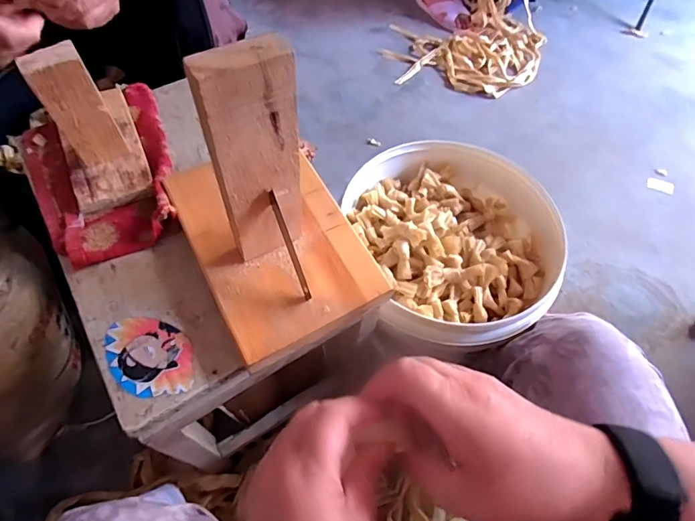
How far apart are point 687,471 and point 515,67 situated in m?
1.216

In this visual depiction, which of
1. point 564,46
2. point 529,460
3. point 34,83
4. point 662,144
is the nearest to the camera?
point 529,460

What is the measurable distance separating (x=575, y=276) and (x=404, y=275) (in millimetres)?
527

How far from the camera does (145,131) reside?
49.0 cm

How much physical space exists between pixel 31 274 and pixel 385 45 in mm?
1067

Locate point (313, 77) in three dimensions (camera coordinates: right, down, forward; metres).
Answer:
(-0.091, -0.482, 1.171)

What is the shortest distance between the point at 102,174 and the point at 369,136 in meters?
0.751

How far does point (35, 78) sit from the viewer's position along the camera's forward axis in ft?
1.120

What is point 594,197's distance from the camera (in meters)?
1.022

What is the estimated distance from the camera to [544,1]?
4.516 feet

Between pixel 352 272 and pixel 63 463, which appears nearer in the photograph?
pixel 352 272

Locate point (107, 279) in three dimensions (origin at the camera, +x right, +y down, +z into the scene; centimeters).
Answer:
(-22.0, 1.7, 40.8)

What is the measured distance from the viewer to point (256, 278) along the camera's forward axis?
38.5cm

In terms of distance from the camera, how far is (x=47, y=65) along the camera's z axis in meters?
0.342

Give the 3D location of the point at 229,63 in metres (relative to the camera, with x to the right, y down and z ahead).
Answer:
(-0.062, -0.104, 0.234)

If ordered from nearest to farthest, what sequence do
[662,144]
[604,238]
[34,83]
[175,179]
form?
[34,83]
[175,179]
[604,238]
[662,144]

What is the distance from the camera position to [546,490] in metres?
0.220

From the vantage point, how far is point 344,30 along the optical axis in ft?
4.366

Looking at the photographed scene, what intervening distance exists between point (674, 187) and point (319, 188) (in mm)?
1003

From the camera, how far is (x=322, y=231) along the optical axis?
16.33 inches

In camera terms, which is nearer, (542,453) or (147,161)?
(542,453)

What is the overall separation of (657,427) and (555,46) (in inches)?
48.48
